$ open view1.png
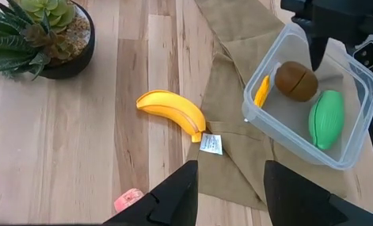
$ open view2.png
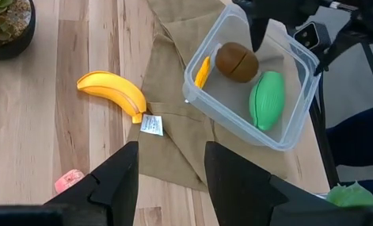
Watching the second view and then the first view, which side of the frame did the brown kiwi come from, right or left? Left
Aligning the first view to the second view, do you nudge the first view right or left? Left
